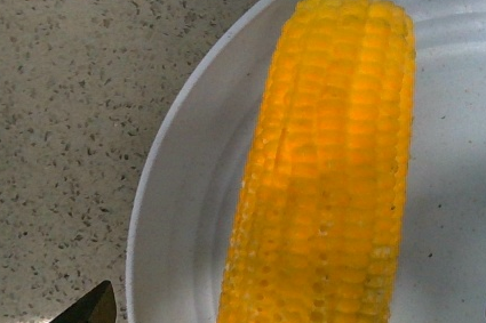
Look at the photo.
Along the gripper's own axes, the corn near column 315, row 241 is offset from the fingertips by 0.7 centimetres right, 0.4 centimetres up and 1.3 centimetres forward.
